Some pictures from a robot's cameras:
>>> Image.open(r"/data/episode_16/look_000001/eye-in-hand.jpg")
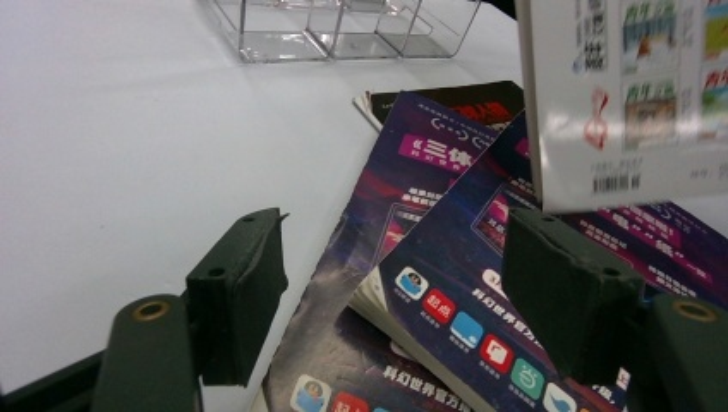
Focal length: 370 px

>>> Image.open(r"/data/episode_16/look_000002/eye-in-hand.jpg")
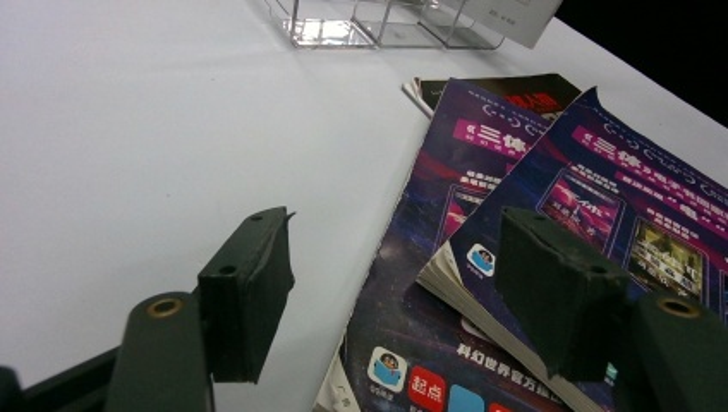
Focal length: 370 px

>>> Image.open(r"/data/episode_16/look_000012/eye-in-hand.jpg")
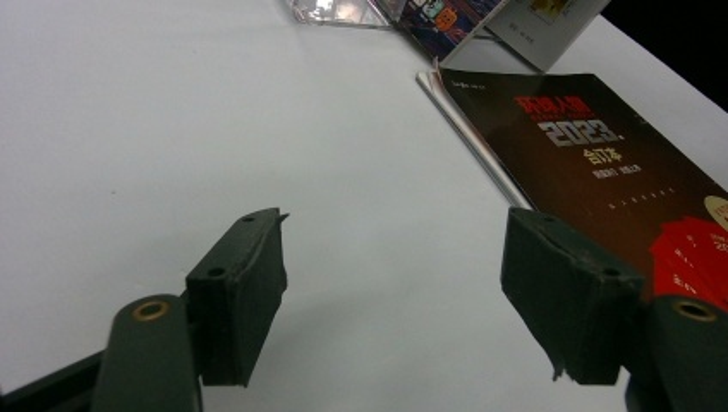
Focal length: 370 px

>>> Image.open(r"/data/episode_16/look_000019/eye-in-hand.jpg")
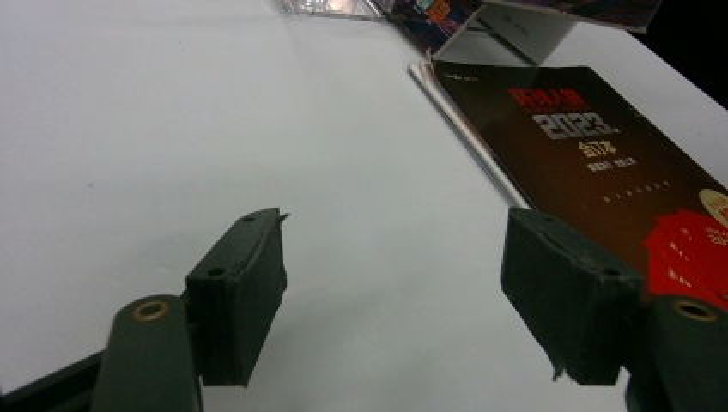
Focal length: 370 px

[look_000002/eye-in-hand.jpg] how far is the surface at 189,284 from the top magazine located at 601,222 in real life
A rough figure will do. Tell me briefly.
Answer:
Straight line: 205 mm.
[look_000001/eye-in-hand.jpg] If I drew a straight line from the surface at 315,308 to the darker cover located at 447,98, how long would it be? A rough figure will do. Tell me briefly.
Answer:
~240 mm
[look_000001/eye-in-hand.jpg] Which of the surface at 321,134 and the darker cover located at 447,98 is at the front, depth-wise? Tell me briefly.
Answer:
I'd say the surface at 321,134.
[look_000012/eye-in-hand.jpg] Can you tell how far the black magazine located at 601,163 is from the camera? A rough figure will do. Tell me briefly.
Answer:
Depth: 249 mm.
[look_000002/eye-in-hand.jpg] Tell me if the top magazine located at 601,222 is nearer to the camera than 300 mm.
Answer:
yes
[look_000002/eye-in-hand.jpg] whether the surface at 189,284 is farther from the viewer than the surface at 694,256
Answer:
no
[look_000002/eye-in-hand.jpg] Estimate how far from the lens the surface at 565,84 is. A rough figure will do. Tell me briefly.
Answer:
373 mm from the camera.
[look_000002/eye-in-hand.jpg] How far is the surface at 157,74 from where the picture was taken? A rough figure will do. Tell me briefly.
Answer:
About 216 mm from the camera.
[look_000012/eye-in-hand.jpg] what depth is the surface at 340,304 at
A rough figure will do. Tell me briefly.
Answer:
135 mm.
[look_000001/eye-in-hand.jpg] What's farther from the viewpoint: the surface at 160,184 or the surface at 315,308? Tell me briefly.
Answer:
I'd go with the surface at 160,184.
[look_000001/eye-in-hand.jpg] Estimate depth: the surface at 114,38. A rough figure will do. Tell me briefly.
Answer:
Depth: 254 mm.
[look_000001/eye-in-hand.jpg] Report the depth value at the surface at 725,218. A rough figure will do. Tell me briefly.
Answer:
That's 333 mm.
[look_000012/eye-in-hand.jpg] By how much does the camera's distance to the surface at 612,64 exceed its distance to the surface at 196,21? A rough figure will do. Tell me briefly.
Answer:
183 mm.
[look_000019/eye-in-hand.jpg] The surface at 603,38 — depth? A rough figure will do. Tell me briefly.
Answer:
Roughly 430 mm from the viewpoint.
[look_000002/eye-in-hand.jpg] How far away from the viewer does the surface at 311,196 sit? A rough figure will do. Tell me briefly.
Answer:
185 mm from the camera.
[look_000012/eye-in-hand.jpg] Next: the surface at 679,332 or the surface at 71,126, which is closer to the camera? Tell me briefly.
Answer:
the surface at 679,332
